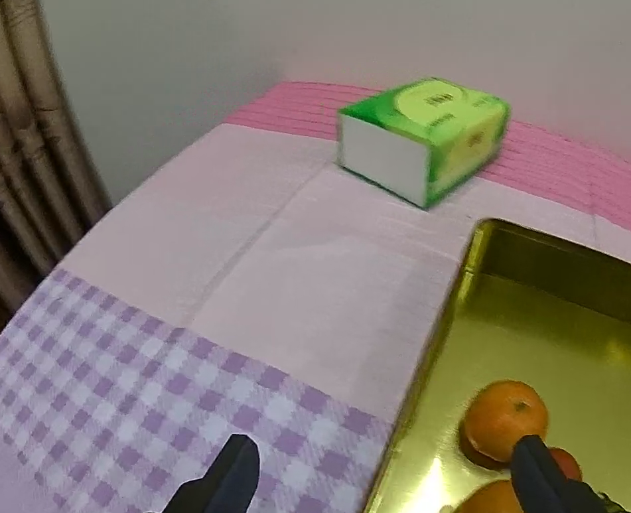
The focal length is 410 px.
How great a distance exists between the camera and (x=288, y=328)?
24.3 cm

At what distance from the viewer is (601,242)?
0.911ft

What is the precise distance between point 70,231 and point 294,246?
0.952 m

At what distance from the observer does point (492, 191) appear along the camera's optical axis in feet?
1.092

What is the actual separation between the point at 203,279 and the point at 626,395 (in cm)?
28.9

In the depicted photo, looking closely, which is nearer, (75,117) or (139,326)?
(139,326)

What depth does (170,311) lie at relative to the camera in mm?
264

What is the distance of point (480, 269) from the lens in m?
0.255

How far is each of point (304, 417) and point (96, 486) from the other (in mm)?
130

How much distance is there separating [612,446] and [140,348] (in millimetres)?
293

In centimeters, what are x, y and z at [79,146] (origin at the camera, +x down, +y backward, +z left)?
(-31.3, -93.1, 62.9)

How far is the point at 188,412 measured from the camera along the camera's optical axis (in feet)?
0.685

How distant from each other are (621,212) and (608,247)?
0.068 meters

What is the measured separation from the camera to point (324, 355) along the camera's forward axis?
22.7 centimetres

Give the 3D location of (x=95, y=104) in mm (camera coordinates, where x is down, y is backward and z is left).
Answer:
(-373, -816, 520)

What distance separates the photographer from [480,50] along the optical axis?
0.400m

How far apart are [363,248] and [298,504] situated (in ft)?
0.576

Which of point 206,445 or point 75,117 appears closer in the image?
point 206,445

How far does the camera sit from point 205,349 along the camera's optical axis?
0.782 ft

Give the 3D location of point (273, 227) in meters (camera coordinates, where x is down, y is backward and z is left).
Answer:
(-0.022, -0.314, 0.032)

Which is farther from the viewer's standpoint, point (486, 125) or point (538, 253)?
point (486, 125)

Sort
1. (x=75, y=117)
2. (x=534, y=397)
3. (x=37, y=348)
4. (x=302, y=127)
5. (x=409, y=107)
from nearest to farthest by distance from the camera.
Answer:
(x=534, y=397), (x=37, y=348), (x=409, y=107), (x=302, y=127), (x=75, y=117)

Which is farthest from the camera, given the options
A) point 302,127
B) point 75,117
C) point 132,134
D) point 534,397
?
point 75,117
